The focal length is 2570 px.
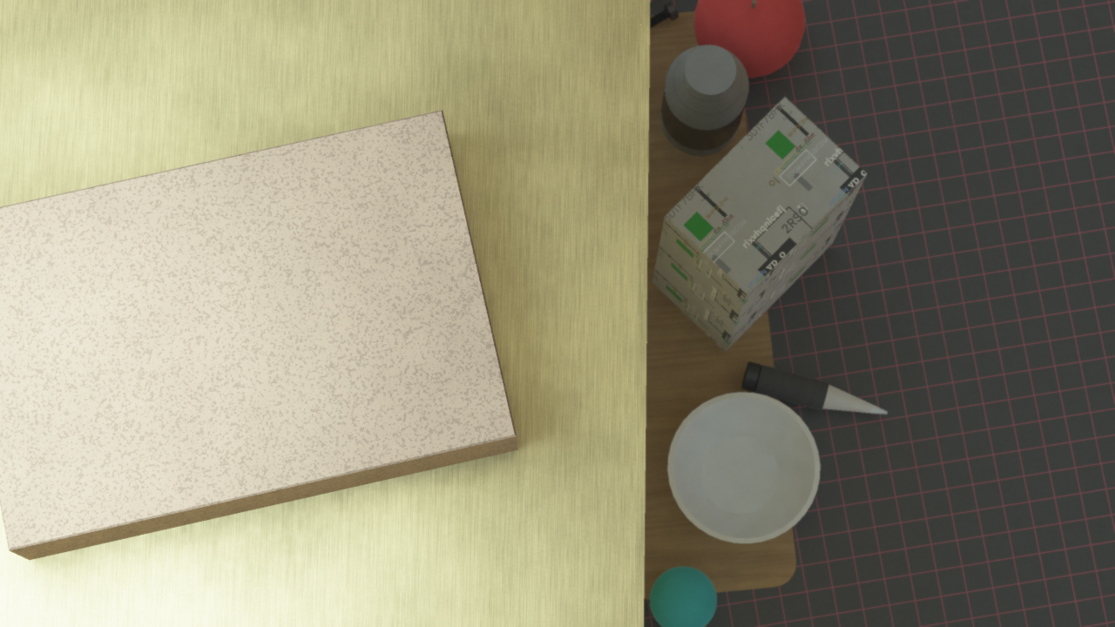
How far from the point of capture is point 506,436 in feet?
3.513

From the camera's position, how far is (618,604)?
3.614 feet

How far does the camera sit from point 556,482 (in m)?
1.111

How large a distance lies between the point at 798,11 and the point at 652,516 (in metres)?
0.318

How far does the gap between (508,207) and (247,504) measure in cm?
17.5

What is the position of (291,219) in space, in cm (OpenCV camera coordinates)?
(-11.3, -4.0, 108.8)

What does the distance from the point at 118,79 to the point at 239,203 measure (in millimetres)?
101

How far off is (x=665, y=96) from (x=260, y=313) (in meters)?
0.501

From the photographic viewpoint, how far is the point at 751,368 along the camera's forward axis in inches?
60.81

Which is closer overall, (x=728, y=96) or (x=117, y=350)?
(x=117, y=350)

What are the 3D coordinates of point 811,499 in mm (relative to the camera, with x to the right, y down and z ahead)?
(149, 109, 1510)

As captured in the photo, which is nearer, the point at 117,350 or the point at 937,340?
the point at 117,350

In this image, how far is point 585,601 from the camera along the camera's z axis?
110.2 cm

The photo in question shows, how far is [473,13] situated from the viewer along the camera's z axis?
3.777 ft

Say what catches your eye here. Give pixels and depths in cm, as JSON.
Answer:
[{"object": "bottle", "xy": [704, 100], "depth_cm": 150.0}, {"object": "bolt", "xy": [665, 15], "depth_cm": 159.6}]

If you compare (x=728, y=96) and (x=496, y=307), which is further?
(x=728, y=96)

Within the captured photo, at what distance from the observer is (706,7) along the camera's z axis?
61.09 inches

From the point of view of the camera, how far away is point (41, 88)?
114.4cm
